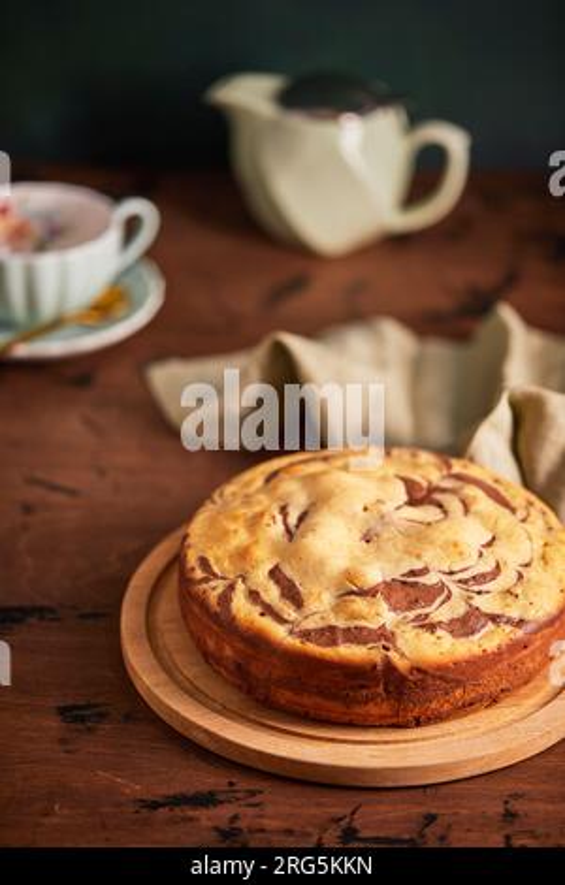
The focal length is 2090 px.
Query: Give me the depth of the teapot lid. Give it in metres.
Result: Approx. 1.58 m.
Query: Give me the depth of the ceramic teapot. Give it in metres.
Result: Approx. 1.58 m.
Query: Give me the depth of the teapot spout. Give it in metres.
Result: Approx. 1.60 m.
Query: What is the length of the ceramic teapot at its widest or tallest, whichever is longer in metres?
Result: Approx. 0.20 m.
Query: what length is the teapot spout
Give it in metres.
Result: Approx. 0.06 m.
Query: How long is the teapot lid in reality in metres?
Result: Approx. 0.09 m.
